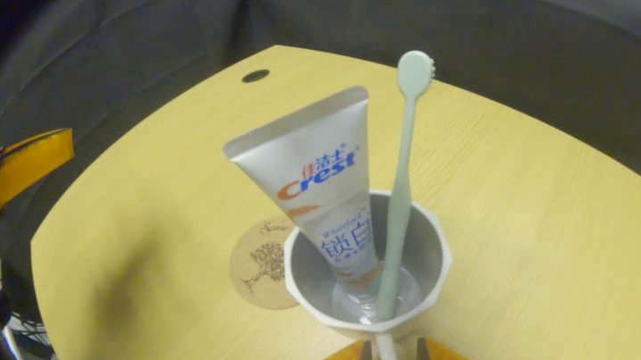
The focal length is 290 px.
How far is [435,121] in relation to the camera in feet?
1.176

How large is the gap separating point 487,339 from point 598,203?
22.1cm

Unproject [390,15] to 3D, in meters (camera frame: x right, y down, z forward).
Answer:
(0.116, -0.398, 0.519)

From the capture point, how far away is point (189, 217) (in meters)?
0.312

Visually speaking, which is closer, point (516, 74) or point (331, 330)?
point (331, 330)

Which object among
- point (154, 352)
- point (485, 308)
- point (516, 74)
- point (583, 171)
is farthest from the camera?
point (516, 74)

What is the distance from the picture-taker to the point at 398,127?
35.0 centimetres

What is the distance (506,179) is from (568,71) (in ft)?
0.812

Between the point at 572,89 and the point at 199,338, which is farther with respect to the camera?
the point at 572,89

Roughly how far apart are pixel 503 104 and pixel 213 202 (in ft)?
1.552

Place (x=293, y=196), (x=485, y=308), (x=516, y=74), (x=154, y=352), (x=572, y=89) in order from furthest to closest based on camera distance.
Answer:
(x=516, y=74)
(x=572, y=89)
(x=154, y=352)
(x=485, y=308)
(x=293, y=196)

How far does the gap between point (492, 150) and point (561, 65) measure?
0.217 metres

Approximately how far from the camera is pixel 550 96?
0.342m

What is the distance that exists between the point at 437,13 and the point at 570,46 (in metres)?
0.243

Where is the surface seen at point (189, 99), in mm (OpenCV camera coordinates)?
(-279, -200, 558)

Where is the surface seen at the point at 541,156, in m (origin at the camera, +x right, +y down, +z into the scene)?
(0.256, -0.045, 0.281)

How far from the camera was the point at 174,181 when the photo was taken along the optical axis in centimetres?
36.8

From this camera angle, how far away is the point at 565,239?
0.198m

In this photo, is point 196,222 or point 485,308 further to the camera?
point 196,222

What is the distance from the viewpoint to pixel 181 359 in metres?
0.196

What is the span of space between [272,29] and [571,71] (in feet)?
2.388

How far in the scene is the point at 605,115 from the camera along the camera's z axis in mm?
270

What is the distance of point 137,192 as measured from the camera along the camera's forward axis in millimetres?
378
